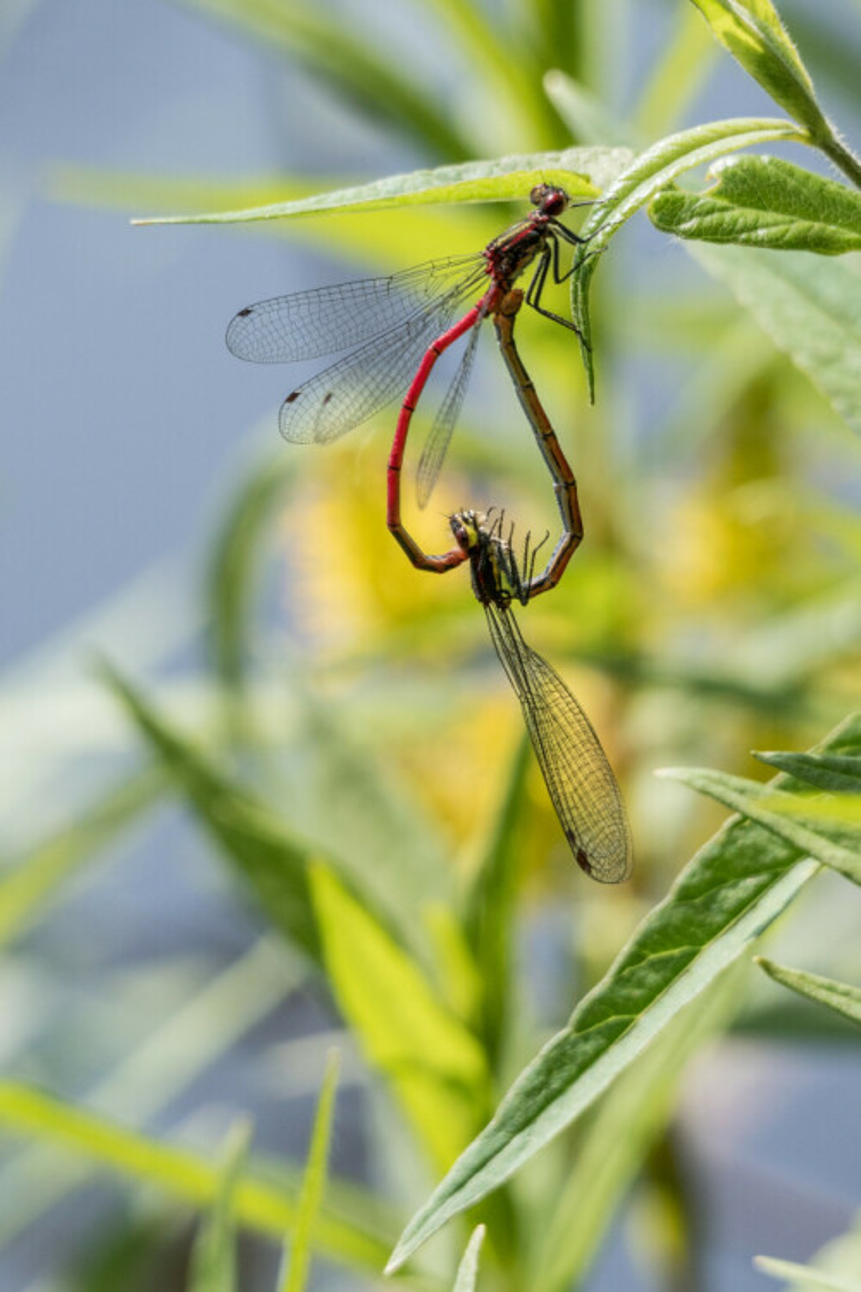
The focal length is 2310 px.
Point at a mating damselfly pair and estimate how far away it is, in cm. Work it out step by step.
Position in the image: (408, 355)
Opposite edges: (388, 278), (615, 877)
Size in pixels = √((615 - 388)² + (877 - 278)²) = 641 px
Actual size ≈ 4.5 cm
Distance from the camera = focal length × actual size / size in pixels = 2310 × 4.5 / 641 = 16.2 cm
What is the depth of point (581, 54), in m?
0.196
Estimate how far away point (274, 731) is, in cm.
20.3
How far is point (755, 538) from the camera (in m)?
0.203
